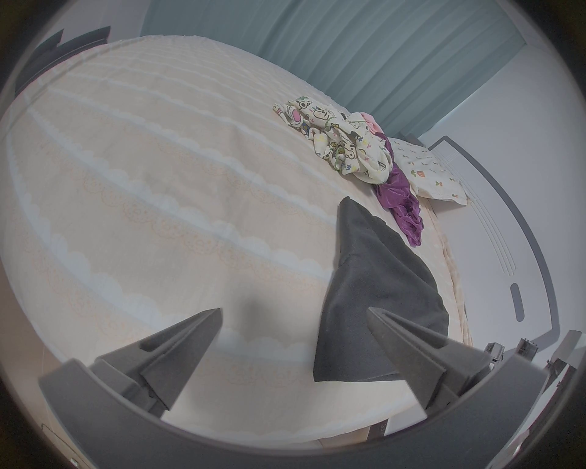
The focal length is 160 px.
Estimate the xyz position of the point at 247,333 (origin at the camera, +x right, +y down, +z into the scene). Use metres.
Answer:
(-0.031, 0.069, 0.098)

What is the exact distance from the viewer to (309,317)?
5.00 inches

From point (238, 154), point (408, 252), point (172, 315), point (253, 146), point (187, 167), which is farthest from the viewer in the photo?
point (408, 252)

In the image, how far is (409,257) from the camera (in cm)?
23.2

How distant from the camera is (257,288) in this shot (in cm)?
11.7

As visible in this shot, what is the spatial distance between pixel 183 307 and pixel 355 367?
14.6 cm

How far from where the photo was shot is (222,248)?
118 millimetres

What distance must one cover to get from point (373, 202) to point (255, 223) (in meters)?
0.27

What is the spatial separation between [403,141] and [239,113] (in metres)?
1.29

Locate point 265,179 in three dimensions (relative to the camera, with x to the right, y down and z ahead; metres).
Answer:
(-0.030, -0.063, 0.175)

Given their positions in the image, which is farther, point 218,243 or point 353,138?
point 353,138

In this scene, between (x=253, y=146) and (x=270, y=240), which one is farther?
(x=253, y=146)

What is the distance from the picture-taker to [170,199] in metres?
0.11

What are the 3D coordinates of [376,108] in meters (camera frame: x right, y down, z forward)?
(0.772, -1.145, 1.096)

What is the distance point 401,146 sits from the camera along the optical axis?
2.898ft

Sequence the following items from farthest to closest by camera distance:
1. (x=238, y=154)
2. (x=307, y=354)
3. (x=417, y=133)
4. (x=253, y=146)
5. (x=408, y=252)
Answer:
(x=417, y=133), (x=408, y=252), (x=253, y=146), (x=238, y=154), (x=307, y=354)

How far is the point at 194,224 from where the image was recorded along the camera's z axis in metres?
0.11

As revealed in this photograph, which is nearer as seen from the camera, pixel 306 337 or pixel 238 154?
pixel 306 337

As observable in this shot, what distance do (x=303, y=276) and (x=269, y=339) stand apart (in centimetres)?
6.3

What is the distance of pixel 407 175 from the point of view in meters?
0.67

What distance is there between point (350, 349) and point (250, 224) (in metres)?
0.14

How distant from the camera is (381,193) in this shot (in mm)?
323
